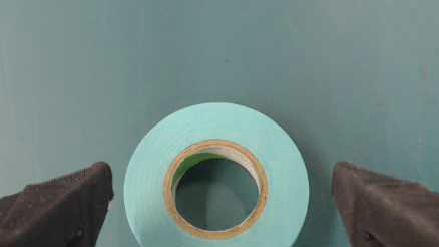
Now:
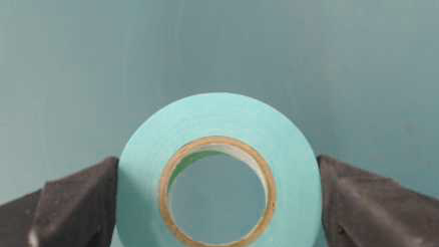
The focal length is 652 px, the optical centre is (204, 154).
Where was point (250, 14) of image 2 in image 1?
out of view
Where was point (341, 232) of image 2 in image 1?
on the gripper
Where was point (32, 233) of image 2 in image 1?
on the gripper
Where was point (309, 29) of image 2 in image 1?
out of view
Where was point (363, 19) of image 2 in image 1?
out of view
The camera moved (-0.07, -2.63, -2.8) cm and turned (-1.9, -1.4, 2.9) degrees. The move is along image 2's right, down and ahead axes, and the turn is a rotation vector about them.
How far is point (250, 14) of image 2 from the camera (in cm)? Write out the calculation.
Match in image 1: out of view, so can't triangulate
Estimated depth ≈ 24.9 cm
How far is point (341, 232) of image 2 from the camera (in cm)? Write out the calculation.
Match in image 1: it moves with the camera, so can't triangulate
Estimated depth ≈ 13.8 cm
